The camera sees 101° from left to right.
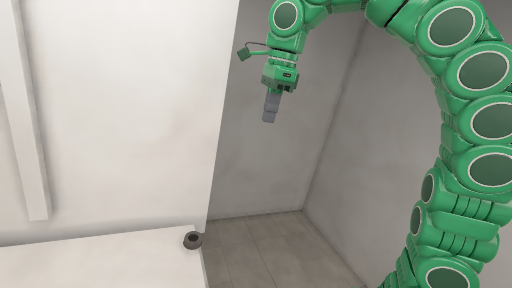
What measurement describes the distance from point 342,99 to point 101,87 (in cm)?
185.1

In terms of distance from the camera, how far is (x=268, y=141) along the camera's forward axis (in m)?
1.91

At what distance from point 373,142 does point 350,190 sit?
1.529 ft

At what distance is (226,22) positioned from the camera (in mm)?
742

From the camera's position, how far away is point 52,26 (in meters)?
0.59

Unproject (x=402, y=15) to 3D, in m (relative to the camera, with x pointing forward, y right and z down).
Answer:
(0.349, 0.239, -0.210)

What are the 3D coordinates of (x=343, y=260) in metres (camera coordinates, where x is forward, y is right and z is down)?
(1.891, 0.775, 1.031)

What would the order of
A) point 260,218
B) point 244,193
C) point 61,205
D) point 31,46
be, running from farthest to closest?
point 260,218 > point 244,193 > point 61,205 > point 31,46

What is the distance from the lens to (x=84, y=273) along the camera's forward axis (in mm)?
682

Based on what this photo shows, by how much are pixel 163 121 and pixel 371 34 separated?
178.3 centimetres

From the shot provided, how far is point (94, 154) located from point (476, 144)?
3.331 ft

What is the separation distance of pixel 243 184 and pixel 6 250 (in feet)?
4.85

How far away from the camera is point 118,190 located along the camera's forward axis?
0.83 m

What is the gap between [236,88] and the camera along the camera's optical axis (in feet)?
5.28

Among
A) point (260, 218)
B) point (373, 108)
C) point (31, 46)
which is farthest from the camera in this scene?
point (260, 218)

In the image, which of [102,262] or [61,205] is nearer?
[102,262]

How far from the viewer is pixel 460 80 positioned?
0.34 meters

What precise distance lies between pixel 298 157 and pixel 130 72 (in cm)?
169.5

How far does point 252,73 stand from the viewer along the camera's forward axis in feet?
5.28

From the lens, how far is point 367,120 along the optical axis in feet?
5.71

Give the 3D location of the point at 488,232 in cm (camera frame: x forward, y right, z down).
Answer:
(38.3, 41.7, 15.9)

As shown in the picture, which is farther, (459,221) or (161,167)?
(161,167)

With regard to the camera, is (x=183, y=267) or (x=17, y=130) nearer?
(x=17, y=130)
